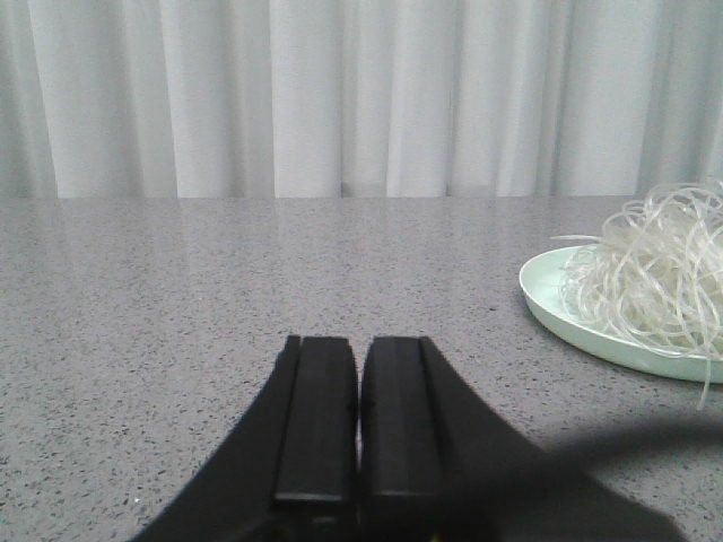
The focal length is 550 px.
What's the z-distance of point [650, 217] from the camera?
Roughly 332 mm
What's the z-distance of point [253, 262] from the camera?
Roughly 494 mm
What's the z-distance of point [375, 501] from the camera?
Roughly 71 mm
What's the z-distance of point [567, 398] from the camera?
Roughly 288 mm
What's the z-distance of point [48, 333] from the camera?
Roughly 369 mm
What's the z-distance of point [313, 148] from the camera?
Roughly 722 mm
